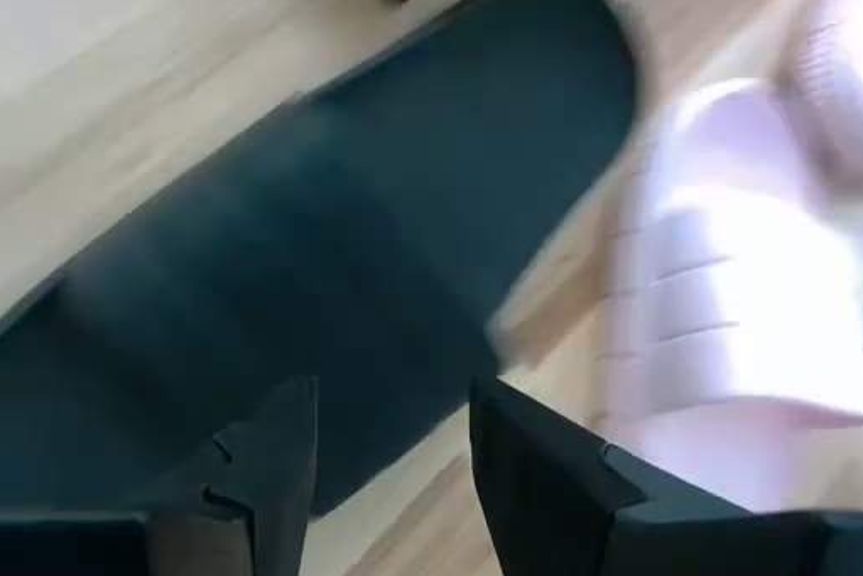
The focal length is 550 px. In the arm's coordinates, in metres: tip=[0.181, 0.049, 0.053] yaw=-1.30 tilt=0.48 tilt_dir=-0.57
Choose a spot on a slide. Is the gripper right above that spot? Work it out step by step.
Slide: at (299, 269)
Where the gripper would land: (309, 360)
Gap right in the picture ≈ -0.002 m
Gap up in the picture ≈ 0.029 m
Picture right, in the arm's axes = (cos(yaw), sin(yaw)) = (cos(-1.30), sin(-1.30)) = (0.267, -0.964)
Picture up, in the arm's axes = (-sin(yaw), cos(yaw)) = (0.964, 0.267)
Move = gap right * picture right + gap up * picture up = -0.002 * (0.267, -0.964) + 0.029 * (0.964, 0.267) = (0.027, 0.010) m
Goal = tip + move = (0.181, 0.049) + (0.027, 0.010) = (0.208, 0.059) m
Length of the move = sqrt(0.027^2 + 0.010^2) = 0.029 m
Lined up (within 0.02 m)? 0.029 >= 0.02, so no
